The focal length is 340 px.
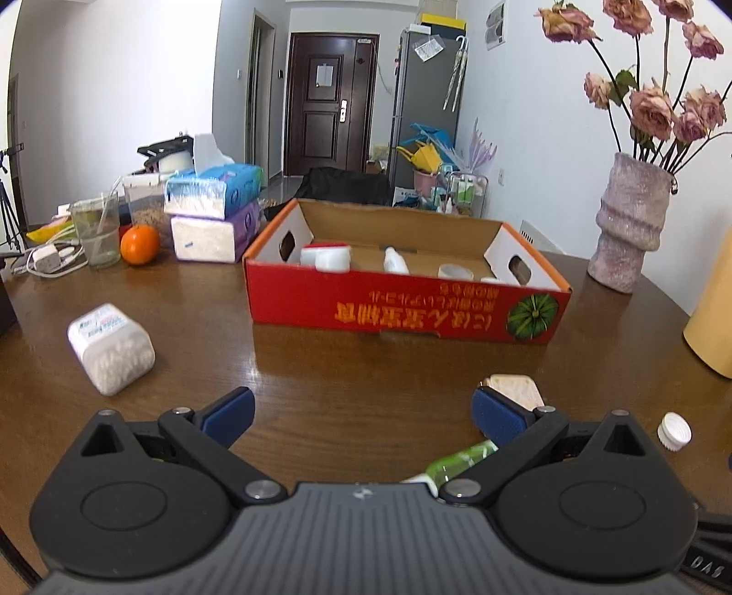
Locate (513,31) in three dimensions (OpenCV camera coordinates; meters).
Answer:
(0.846, -1.555, 1.332)

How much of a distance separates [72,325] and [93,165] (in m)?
3.322

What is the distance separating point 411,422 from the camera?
24.8 centimetres

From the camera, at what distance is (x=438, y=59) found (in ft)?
7.543

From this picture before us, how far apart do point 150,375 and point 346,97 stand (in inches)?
181.32

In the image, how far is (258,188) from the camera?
0.509 meters

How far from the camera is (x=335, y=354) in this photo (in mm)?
309

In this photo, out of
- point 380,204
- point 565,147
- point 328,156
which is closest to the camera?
point 565,147

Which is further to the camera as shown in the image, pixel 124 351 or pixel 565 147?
pixel 565 147

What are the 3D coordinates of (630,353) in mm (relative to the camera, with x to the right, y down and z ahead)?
(343, 61, 340)

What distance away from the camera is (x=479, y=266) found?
504 mm

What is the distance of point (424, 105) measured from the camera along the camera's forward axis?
254.9 cm

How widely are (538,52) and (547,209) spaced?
2.678ft

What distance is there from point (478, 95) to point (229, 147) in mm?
2123

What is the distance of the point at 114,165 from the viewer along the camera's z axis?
2280mm

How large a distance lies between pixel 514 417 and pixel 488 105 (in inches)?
92.47

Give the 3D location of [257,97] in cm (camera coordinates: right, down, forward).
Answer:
(-122.3, -238.7, 326.7)

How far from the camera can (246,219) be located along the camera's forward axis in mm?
477

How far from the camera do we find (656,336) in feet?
1.242

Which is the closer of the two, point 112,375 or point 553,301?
point 112,375

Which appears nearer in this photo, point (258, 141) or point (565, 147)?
point (565, 147)

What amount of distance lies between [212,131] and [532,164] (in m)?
2.276

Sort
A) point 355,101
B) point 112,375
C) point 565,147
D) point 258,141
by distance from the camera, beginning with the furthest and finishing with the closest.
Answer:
point 355,101, point 258,141, point 565,147, point 112,375
